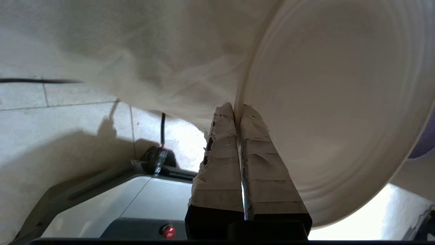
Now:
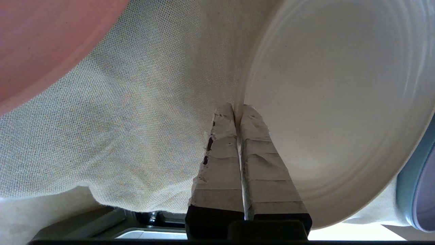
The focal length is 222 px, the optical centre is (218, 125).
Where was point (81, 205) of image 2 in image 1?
[87, 167]
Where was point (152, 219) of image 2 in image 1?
[157, 169]
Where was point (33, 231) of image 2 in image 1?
[41, 191]
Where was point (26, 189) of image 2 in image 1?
[80, 51]
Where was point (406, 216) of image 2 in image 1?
hidden
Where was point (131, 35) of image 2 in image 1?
out of view
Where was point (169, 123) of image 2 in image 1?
[191, 8]
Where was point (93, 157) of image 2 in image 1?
[131, 30]
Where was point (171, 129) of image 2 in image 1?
[192, 14]
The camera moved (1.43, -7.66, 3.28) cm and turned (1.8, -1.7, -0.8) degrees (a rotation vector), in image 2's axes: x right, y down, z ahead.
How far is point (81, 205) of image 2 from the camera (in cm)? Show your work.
Match in image 1: (87, 167)
Lens distortion: small
Without the rotation = (87, 167) rotated by (-1.8, 1.7, 0.8) degrees = (94, 172)
Disparity in y = 172 - 205 = -33 px
Pixels from centre = 172 - 125 = 47 px
Depth = (focal length * move down - pixels from centre * move ahead) / disparity = (222 * (-7.66) - 47 * 3.28) / (-33) = (-1700.52 - 154.16) / (-33) = -1854.68 / (-33) = 56.2 cm
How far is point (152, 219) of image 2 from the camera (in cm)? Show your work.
Match in image 1: (157, 169)
Lens distortion: small
Without the rotation = (157, 169) rotated by (-1.8, 1.7, 0.8) degrees = (163, 175)
Disparity in y = 175 - 219 = -44 px
Pixels from centre = 175 - 125 = 50 px
Depth = (focal length * move down - pixels from centre * move ahead) / disparity = (222 * (-7.66) - 50 * 3.28) / (-44) = (-1700.52 - 164) / (-44) = -1864.52 / (-44) = 42.4 cm
